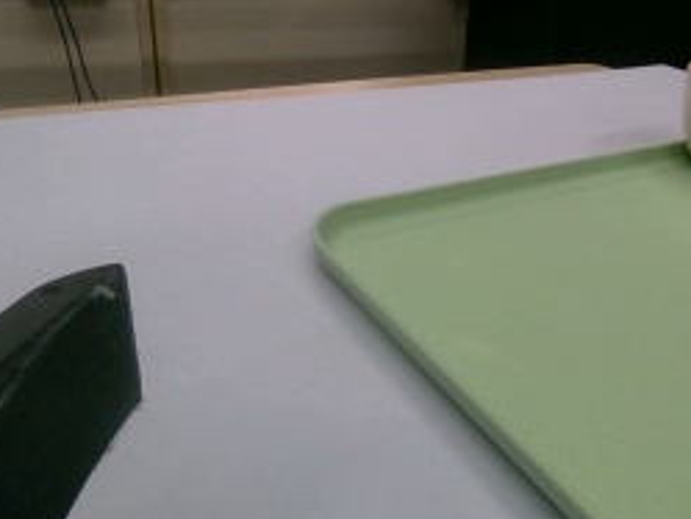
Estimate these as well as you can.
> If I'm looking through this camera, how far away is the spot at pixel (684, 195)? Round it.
36 centimeters.
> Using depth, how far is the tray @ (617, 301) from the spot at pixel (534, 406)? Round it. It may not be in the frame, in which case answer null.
8 centimeters.
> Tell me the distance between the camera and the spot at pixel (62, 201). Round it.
32 centimeters.
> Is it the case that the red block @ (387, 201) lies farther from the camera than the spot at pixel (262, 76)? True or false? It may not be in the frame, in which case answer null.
null
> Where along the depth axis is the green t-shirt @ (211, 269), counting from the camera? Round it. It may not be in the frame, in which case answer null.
null
